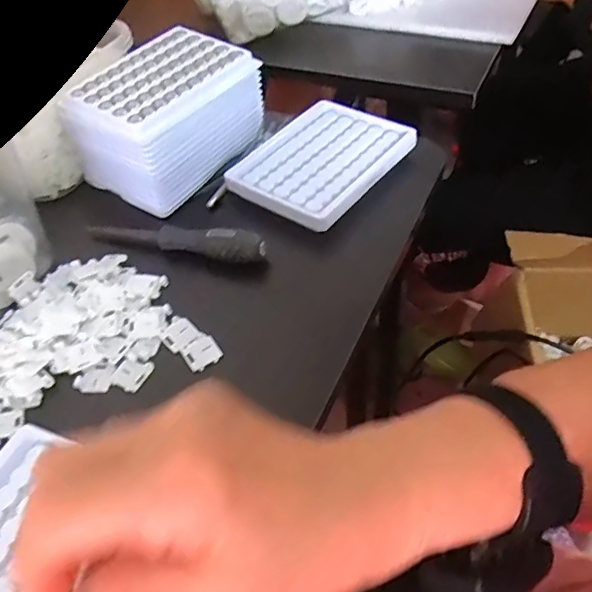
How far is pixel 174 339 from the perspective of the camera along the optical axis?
1.130 ft

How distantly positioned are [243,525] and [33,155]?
1.188ft

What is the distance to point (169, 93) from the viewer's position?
394mm

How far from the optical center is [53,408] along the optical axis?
325 mm

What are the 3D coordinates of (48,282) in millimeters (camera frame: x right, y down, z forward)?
(-175, -9, 387)

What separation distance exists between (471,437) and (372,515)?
60 mm

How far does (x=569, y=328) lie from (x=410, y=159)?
318 millimetres

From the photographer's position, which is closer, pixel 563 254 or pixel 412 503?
pixel 412 503

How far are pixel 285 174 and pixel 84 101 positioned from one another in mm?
155

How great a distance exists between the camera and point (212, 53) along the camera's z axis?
0.43 metres

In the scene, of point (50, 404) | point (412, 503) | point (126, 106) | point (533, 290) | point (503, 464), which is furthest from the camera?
point (533, 290)

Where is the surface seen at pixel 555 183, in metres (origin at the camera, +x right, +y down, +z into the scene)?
(0.350, -0.152, 0.739)

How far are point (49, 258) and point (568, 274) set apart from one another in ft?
1.63

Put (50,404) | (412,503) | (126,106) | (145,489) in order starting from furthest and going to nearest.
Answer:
(126,106) > (50,404) > (412,503) > (145,489)

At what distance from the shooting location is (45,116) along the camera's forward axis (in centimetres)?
41.4

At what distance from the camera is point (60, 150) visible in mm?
438

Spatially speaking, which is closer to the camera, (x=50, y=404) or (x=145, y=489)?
(x=145, y=489)

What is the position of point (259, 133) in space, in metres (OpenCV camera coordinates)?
(-0.032, -0.142, 0.476)

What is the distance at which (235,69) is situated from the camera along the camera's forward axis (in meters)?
0.42

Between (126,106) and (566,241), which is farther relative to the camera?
(566,241)

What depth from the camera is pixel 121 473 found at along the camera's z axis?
0.551 ft

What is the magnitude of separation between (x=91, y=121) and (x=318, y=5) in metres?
0.31

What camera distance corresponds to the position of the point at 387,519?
19.4 centimetres
